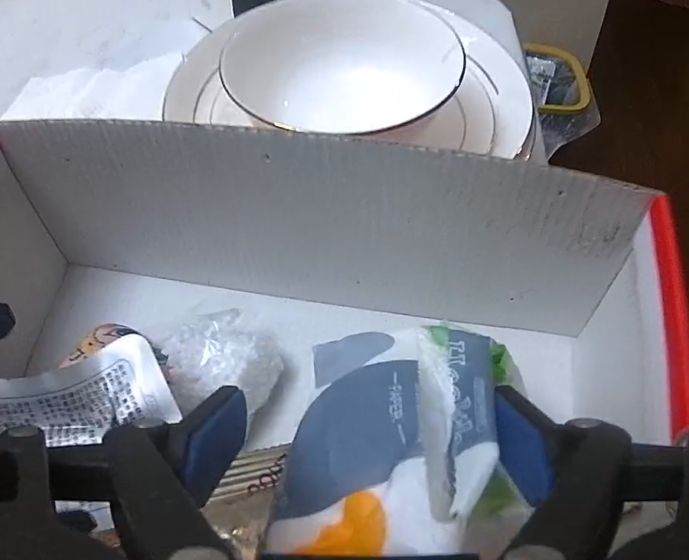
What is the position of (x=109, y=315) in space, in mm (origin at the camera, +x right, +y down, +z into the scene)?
(-122, 19, 279)

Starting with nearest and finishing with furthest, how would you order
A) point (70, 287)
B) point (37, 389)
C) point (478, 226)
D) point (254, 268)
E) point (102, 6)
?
1. point (37, 389)
2. point (478, 226)
3. point (254, 268)
4. point (70, 287)
5. point (102, 6)

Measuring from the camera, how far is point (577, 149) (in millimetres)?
1397

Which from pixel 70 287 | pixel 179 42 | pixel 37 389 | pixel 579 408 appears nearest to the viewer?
pixel 37 389

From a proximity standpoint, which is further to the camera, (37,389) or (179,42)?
(179,42)

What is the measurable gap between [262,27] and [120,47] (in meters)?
0.211

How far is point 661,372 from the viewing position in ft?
0.500

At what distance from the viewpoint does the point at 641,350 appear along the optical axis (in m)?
0.174

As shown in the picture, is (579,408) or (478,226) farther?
(579,408)

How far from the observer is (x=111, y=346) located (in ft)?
0.659

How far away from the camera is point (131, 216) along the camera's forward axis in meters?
0.249

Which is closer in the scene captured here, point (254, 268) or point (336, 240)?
point (336, 240)

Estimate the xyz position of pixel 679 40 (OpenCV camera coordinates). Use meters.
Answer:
(1.230, -0.881, 1.710)

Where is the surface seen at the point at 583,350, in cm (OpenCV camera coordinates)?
(11.0, 3.3, 24.6)

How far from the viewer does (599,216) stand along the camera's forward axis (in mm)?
193

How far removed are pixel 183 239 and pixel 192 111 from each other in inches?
3.53

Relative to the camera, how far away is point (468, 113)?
288 millimetres

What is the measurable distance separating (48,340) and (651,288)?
0.278m

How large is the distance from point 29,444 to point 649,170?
5.134ft

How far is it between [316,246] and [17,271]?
150 millimetres

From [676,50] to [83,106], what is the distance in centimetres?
201.2

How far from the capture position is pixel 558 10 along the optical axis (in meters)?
1.082

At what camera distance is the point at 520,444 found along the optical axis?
0.362 ft
